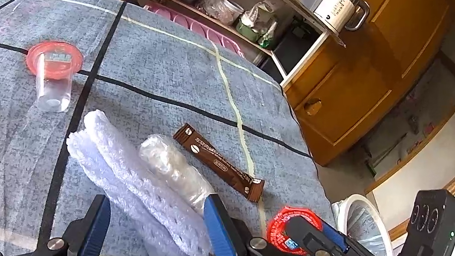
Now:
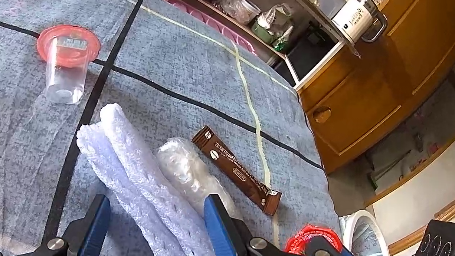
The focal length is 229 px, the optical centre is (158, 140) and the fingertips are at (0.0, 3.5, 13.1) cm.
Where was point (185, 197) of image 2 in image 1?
[168, 187]
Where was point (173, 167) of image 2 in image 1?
[154, 160]
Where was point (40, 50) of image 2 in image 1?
[30, 65]
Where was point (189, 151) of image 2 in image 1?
[167, 145]
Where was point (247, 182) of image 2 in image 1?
[229, 172]
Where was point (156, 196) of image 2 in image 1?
[140, 189]
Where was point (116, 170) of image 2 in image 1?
[103, 170]
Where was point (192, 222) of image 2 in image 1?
[176, 209]
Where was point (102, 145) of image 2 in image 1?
[89, 149]
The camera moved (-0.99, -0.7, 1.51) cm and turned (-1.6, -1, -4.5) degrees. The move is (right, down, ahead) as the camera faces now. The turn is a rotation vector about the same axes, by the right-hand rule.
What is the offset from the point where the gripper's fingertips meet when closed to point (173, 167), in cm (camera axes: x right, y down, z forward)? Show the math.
Same point in image 1: (154, 160)
Lens distortion: small
Without the rotation = (154, 160) rotated by (1.6, 1, 4.5) degrees = (157, 153)
Parallax in x = 157 - 173 = -16 px
Pixels from centre = 157 - 158 = -1 px
Depth = (focal length * move right - pixels from centre * move ahead) / parallax = (229 * (-0.99) - (-1) * 1.51) / (-16) = (-226.71 - (-1.51)) / (-16) = -225.2 / (-16) = 14.1 cm
Right of the camera = (x - centre x) * depth / focal length = (173 - 158) * 14.1 / 229 = 0.9 cm
Down from the camera = (y - centre y) * depth / focal length = (167 - 140) * 14.1 / 229 = 1.7 cm
From the fingertips = (right, down, depth) - fingertips = (0.9, 1.7, 14.1) - (0.0, 3.5, 13.1) = (0.9, -1.8, 1.0) cm
Between the fingers? maybe
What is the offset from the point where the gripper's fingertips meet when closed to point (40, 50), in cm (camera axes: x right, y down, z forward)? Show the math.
Same point in image 1: (30, 65)
Lens distortion: too large to triangulate
Depth: about 14.0 cm
Right of the camera: about -8.6 cm
Down from the camera: about -6.5 cm
From the fingertips = (right, down, depth) - fingertips = (-8.6, -6.5, 14.0) - (0.0, 3.5, 13.1) = (-8.6, -10.0, 0.9) cm
Between the fingers? no
